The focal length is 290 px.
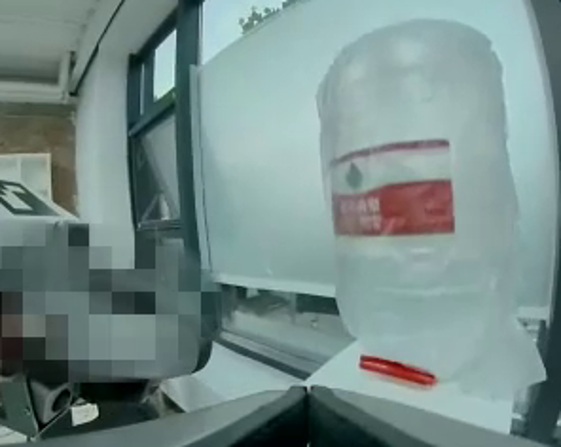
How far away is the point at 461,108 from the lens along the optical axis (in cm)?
26.4

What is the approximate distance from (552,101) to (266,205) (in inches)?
43.11

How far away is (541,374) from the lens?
0.223m

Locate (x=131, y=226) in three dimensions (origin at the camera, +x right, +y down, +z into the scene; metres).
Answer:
(-1.219, 0.011, 2.234)

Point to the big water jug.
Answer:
[417, 188]

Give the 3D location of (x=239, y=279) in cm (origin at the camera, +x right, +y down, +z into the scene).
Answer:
(-21.9, 29.5, 149.7)

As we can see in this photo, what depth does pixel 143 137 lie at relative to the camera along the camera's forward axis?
220.5cm

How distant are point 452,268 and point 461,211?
0.061m

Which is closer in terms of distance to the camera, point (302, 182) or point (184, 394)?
point (302, 182)

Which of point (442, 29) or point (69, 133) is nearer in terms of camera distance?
point (442, 29)

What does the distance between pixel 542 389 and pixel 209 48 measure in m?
2.152

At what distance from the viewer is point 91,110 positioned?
2165 mm

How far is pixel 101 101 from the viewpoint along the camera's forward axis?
2081 millimetres

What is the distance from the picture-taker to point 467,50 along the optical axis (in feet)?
0.877

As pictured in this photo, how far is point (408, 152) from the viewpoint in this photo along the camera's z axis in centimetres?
28.5

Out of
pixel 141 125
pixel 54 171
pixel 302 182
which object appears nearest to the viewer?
pixel 302 182

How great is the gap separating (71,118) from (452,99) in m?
3.634

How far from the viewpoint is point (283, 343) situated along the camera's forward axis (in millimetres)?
1411
